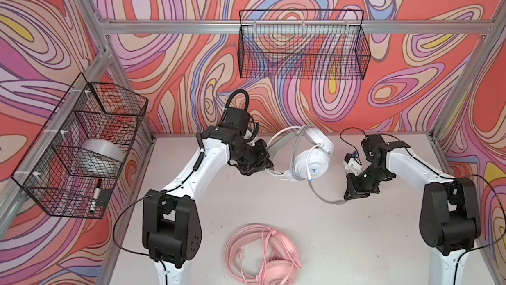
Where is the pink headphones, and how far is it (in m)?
(281, 267), 0.794 m
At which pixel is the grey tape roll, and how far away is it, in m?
(109, 150), 0.751 m
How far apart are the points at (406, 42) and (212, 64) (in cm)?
66.3
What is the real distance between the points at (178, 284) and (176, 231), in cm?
12.5
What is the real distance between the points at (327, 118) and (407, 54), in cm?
36.8
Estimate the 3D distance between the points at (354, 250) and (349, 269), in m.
0.061
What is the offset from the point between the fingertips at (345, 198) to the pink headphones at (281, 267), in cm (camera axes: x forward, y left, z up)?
-19.3, 21.2, -15.9
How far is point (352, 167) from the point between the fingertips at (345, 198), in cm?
10.9
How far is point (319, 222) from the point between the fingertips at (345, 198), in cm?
11.6
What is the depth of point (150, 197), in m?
0.532
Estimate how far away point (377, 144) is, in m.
0.792
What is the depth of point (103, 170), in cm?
75.1
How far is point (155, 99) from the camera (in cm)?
114.3
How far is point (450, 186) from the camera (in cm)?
60.0
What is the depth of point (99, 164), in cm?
73.5
